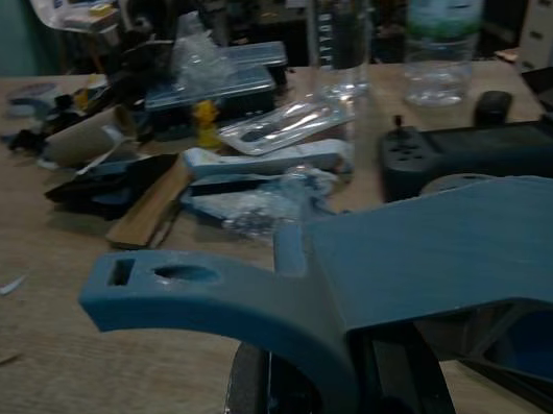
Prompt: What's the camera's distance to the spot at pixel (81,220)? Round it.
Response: 0.40 m

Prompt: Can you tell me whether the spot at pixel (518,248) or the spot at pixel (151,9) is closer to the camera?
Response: the spot at pixel (518,248)

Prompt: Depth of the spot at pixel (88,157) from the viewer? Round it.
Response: 0.43 m

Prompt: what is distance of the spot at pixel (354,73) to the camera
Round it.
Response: 0.48 m

